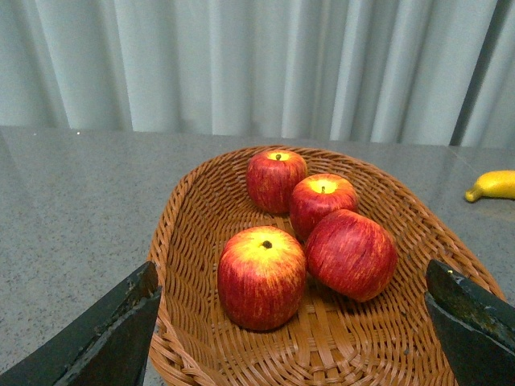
Work out how much the end effector should move sideways and vertically to point at the apple seen at column 261, row 265.
a: left by 0.007 m / down by 0.083 m
b: left by 0.007 m / up by 0.083 m
a

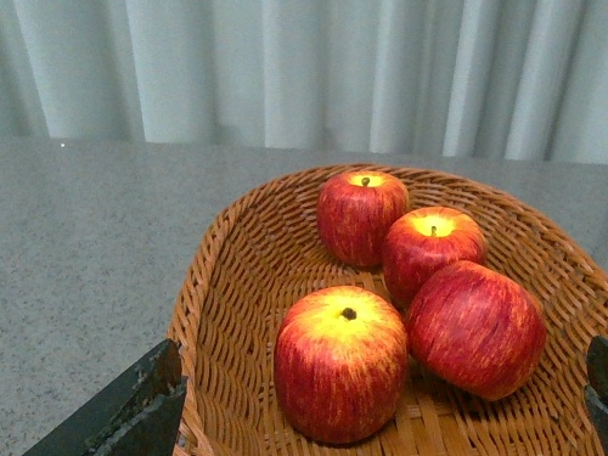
Work out how much the end effector should move sideways and vertically to point at the apple seen at column 341, row 344.
a: left by 0.006 m / down by 0.083 m
b: left by 0.006 m / up by 0.083 m
a

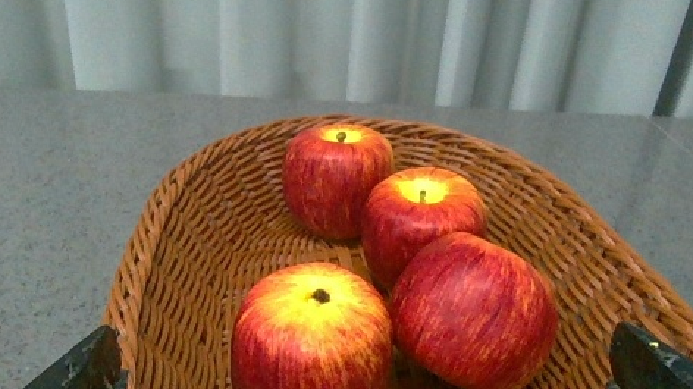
Work out how much the end effector should move sideways and vertically to point at the apple seen at column 313, row 333.
a: left by 0.006 m / down by 0.084 m
b: left by 0.006 m / up by 0.084 m
a

